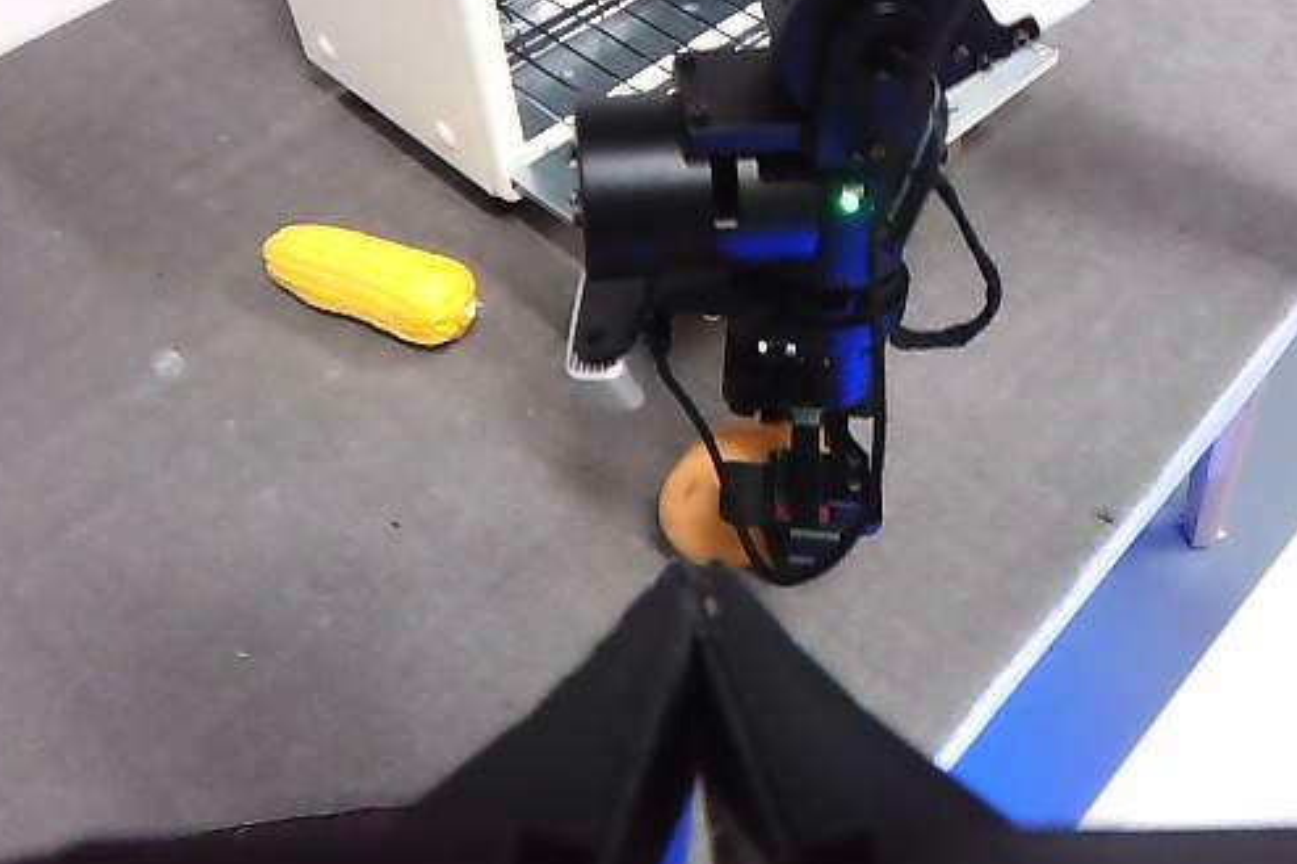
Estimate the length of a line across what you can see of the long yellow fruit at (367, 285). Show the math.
Actual size ≈ 4.3 cm
Endpoints: (358, 319), (381, 241)
Apparent size = √((381 − 358)² + (319 − 241)²) = 81 px
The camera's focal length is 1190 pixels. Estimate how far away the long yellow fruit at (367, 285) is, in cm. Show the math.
Distance from the camera = focal length × actual size / apparent size = 1190 × 4.3 / 81 = 63.2 cm
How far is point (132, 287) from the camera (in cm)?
66.9
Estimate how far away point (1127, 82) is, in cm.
74.5
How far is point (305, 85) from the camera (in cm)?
78.4
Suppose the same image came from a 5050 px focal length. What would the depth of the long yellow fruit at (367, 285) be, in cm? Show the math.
Distance from the camera = focal length × actual size / apparent size = 5050 × 4.3 / 81 = 268.1 cm
